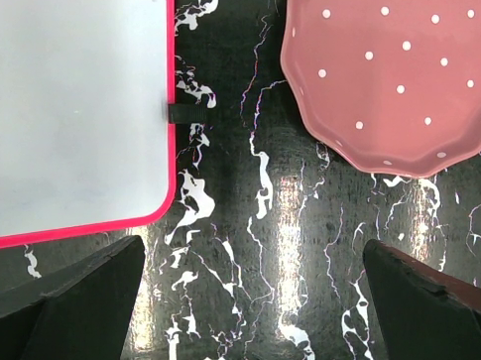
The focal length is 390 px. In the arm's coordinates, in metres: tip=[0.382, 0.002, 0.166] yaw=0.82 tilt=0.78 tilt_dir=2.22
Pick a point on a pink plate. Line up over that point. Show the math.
Pink plate: at (404, 51)
Where the gripper would land: (224, 204)
Offset right in the picture ≈ 0.136 m
Offset up in the picture ≈ 0.118 m
Picture right, in the arm's axes = (cos(yaw), sin(yaw)) = (cos(0.82), sin(0.82)) = (0.682, 0.731)
Picture up, in the arm's axes = (-sin(yaw), cos(yaw)) = (-0.731, 0.682)
Move = offset right × picture right + offset up × picture up = 0.136 × (0.682, 0.731) + 0.118 × (-0.731, 0.682) = (0.006, 0.180) m
Goal = tip + move = (0.382, 0.002) + (0.006, 0.180) = (0.388, 0.182) m
Length of the move = √(0.006² + 0.180²) = 0.180 m
Lined up already (within 0.02 m)? 0.180 ≥ 0.02, so no
